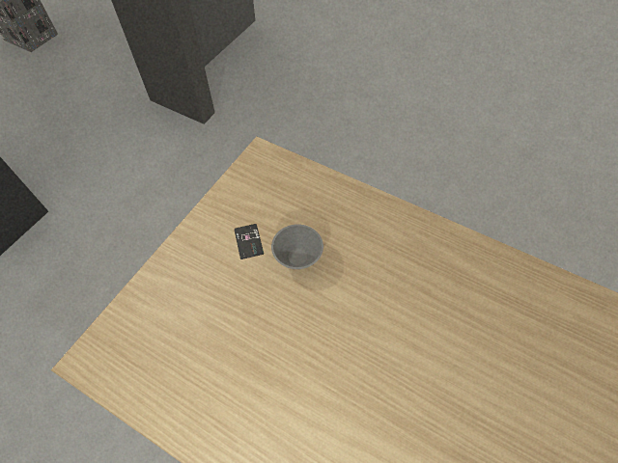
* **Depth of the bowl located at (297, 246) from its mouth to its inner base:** 5 centimetres
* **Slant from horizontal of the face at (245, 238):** 0°
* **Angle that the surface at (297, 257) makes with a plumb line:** 90°
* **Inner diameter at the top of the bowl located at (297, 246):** 10 centimetres
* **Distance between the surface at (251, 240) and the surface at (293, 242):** 10 centimetres
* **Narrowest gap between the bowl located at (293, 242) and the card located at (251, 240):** 4 centimetres
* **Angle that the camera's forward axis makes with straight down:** 32°
